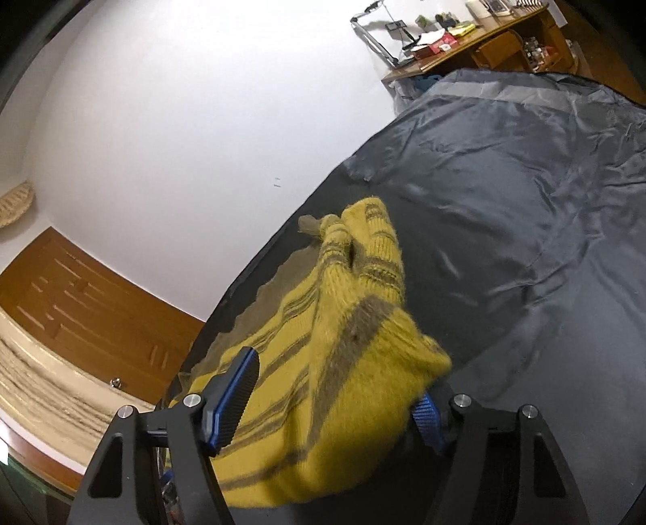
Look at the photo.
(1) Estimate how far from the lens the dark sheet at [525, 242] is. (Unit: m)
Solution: Around 0.121 metres.
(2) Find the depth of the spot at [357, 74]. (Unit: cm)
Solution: 110.0 centimetres, roughly.
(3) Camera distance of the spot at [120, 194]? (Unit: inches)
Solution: 47.0 inches from the camera.
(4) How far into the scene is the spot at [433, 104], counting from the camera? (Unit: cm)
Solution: Close to 27.6 centimetres.
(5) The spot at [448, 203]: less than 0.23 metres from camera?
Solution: Yep.
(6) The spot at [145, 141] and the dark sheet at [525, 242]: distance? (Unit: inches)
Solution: I'd say 70.2 inches.
